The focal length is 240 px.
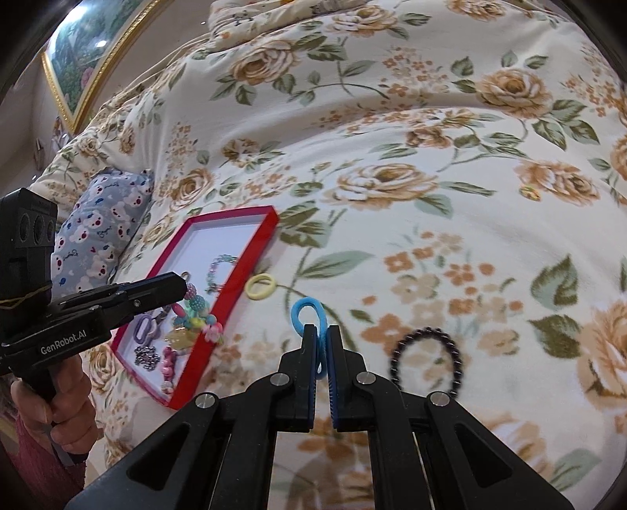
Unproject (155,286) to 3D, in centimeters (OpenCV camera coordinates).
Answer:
(-10.7, 1.1, 13.3)

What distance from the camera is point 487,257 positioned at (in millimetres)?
182

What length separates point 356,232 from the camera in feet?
0.886

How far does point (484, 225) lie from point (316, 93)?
17.76 inches

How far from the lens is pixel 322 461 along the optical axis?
0.120m

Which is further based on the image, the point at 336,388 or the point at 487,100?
the point at 487,100

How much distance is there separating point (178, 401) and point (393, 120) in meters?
0.575

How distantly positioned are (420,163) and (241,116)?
443 millimetres

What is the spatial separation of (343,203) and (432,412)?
28.8cm

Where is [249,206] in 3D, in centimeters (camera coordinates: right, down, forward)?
(-12.8, -11.8, 43.1)

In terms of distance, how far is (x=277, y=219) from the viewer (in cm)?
33.6

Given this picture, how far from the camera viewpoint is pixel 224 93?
1.506 feet

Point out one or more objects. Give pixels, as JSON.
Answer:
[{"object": "blue hair tie", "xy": [308, 314]}]

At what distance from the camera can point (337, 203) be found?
320mm

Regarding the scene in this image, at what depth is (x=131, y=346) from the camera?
0.286 meters

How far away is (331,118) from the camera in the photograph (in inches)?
18.26

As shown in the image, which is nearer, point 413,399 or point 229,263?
point 413,399

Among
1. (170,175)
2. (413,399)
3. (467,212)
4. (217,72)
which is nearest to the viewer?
(413,399)
